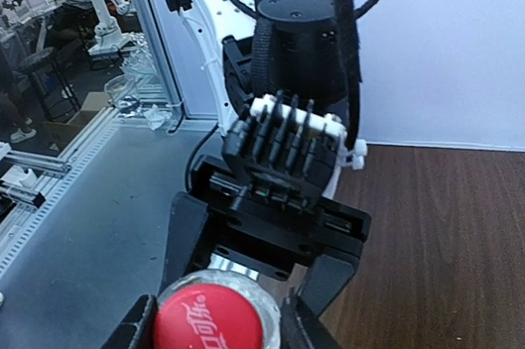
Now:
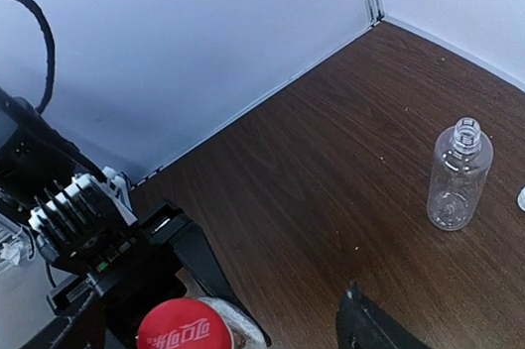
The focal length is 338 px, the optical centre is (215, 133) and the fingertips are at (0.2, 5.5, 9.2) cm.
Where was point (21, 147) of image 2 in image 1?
[329, 34]
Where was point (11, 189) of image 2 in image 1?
[275, 64]
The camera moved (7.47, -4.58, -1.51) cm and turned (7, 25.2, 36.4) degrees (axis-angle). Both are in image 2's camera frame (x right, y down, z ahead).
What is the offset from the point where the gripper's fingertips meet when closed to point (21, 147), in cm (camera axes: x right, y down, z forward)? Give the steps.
Same point in image 1: (329, 34)
Lens distortion: too large to triangulate
Estimated depth ≈ 17.9 cm
Right of the camera ≈ -11.6 cm
Down from the camera ≈ 0.8 cm
From the fingertips = (right, down, depth) − fingertips = (-11.6, 0.8, 17.9) − (0.2, 5.5, 9.2) = (-11.8, -4.7, 8.7) cm
Between the fingers? no
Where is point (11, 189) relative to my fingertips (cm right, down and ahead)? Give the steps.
Same point in image 1: (275, 64)
Lens distortion: too large to triangulate
Estimated depth ≈ 18.4 cm
Right of the camera ≈ -12.9 cm
Down from the camera ≈ 3.5 cm
From the fingertips = (right, down, depth) − fingertips = (-12.9, 3.5, 18.4) − (0.2, 5.5, 9.2) = (-13.1, -2.0, 9.2) cm
Between the fingers? no
